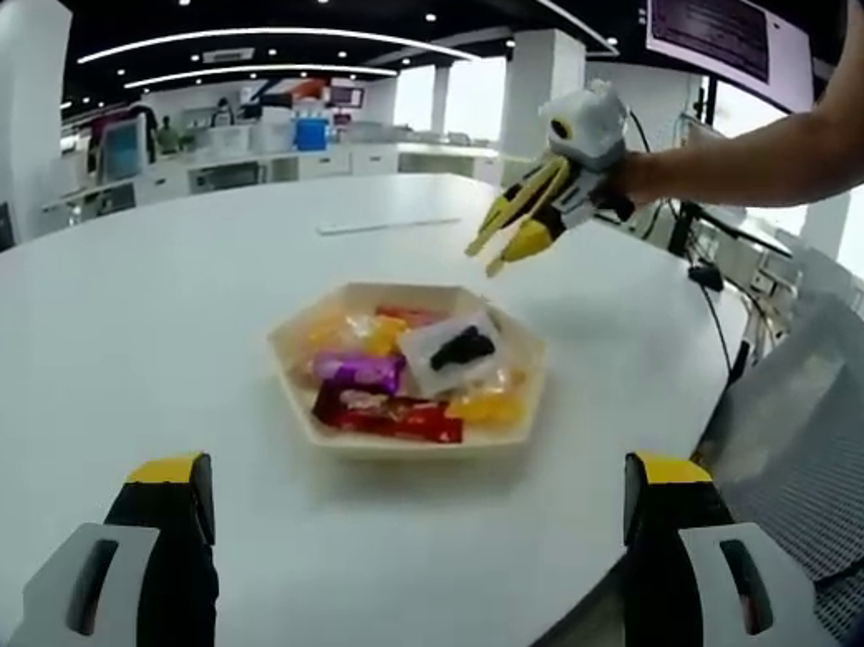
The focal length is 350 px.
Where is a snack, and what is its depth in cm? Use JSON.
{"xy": [347, 408], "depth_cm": 21.2}
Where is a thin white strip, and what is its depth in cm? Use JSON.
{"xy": [262, 29], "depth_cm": 340.1}
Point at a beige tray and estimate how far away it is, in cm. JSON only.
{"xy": [359, 297], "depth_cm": 33.4}
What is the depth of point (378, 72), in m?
5.608
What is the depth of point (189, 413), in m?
0.208
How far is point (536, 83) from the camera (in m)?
3.576
